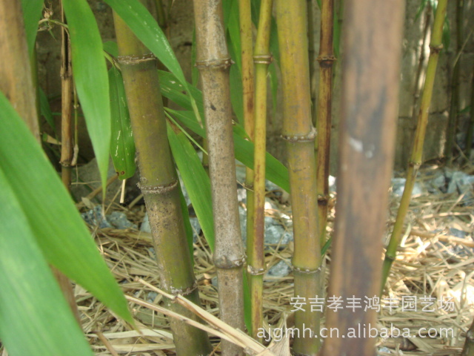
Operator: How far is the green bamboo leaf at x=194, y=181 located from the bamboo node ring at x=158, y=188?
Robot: 0.032 m
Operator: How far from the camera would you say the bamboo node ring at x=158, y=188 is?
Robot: 0.611 m
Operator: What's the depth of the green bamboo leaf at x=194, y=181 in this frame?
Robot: 0.624 m
